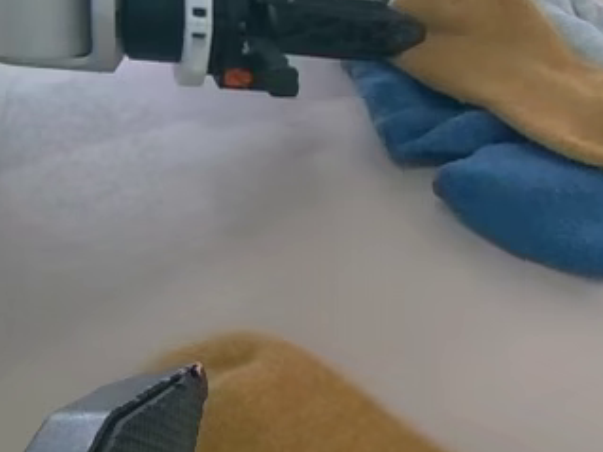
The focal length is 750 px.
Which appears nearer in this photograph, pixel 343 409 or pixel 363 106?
pixel 343 409

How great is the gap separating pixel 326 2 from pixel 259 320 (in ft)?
0.496

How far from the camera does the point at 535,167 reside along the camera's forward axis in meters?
0.292

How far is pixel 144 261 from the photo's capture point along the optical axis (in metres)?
0.295

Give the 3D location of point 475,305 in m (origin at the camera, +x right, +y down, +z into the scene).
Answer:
(0.063, 0.029, 0.262)

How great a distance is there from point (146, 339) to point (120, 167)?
0.110m

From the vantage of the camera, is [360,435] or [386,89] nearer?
[360,435]

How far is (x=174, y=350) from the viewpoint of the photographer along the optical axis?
0.833 ft

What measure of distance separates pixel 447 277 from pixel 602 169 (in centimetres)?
8.0

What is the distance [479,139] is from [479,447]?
15.4 cm

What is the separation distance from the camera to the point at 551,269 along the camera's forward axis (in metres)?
0.276

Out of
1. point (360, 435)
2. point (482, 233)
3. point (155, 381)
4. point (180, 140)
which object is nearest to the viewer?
point (155, 381)

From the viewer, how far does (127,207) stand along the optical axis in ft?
1.064

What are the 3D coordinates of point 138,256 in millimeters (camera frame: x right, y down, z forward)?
(-62, 13, 299)

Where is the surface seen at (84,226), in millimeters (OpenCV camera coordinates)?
(-87, 1, 315)

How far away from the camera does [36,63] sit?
1.055ft

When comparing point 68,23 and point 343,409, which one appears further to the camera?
point 68,23

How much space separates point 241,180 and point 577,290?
151mm

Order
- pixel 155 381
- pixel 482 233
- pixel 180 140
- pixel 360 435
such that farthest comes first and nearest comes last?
pixel 180 140
pixel 482 233
pixel 360 435
pixel 155 381

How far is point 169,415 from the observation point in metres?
0.089

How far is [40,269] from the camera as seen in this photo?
29.6cm

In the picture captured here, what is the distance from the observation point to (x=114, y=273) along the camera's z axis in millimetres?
291

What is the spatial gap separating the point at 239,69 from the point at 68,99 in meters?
0.110
